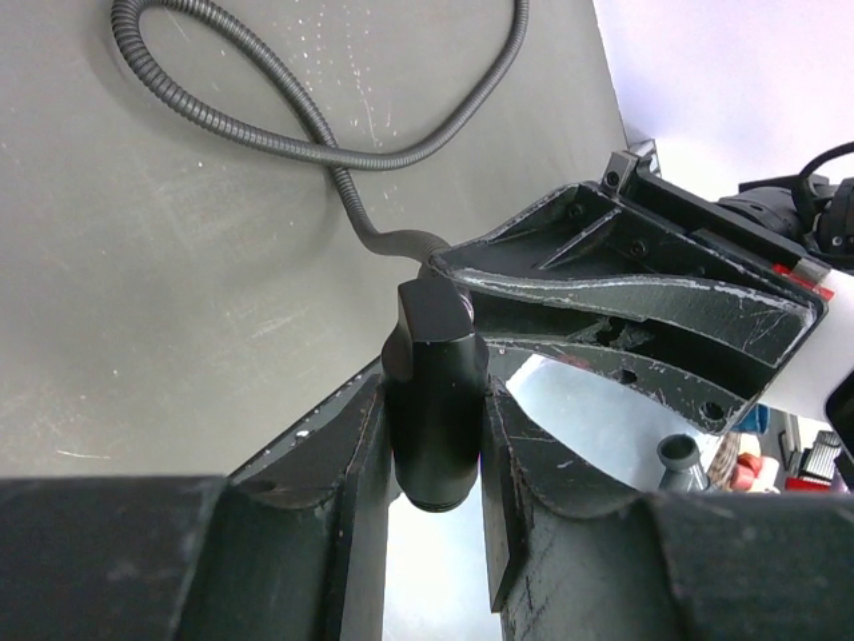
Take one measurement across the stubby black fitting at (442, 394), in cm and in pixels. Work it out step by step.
True size ≈ 2.3 cm
Endpoints: (386, 394), (483, 394)
Apparent size = 483 - 386 = 97 px
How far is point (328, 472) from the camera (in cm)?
8.2
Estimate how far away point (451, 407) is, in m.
0.117
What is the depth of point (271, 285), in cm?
37.9
